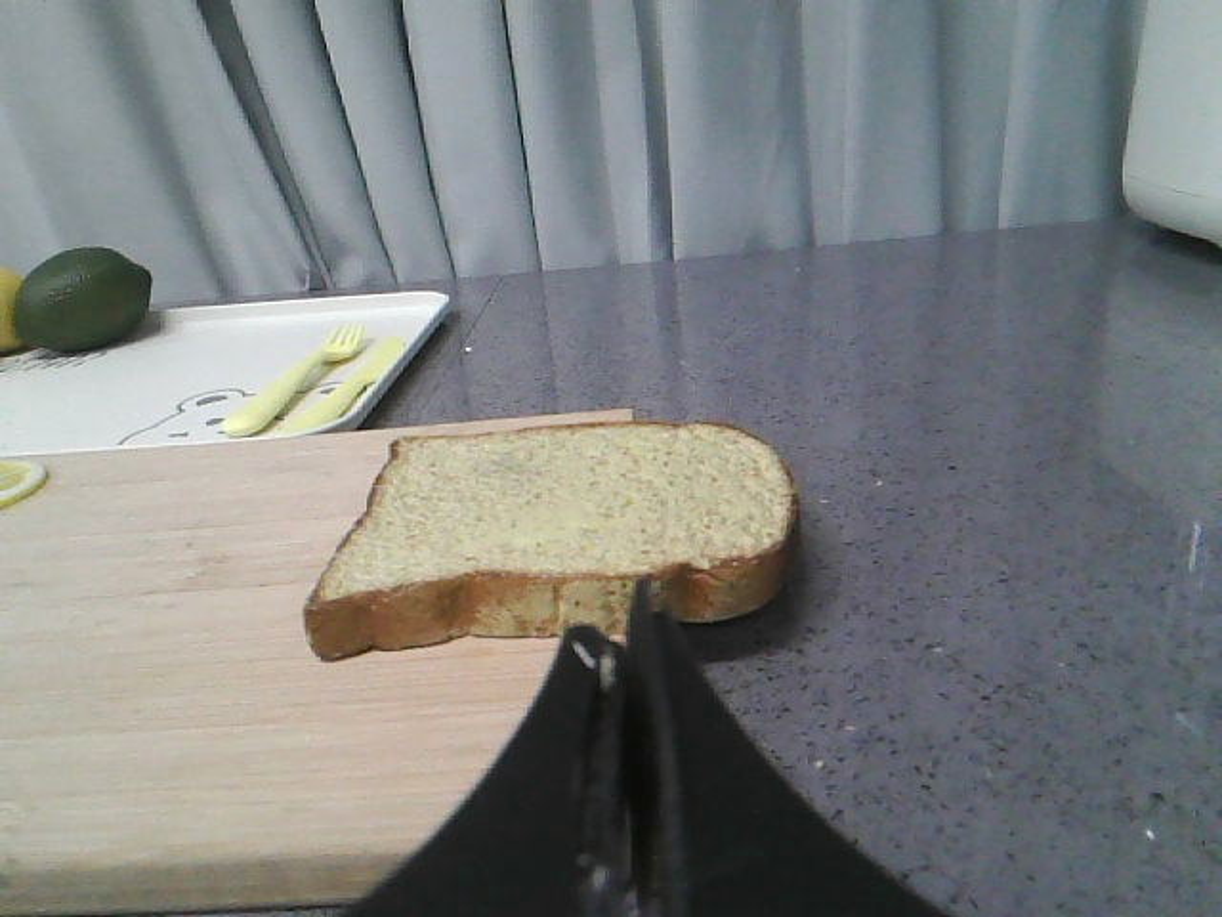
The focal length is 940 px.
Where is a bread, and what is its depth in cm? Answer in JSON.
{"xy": [573, 528], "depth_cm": 28.5}
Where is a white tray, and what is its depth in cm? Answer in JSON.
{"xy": [132, 373], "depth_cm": 59.2}
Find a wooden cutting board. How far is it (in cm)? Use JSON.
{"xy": [172, 652], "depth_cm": 27.4}
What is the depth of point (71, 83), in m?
0.721
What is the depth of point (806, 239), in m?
0.758
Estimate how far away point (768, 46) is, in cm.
69.3
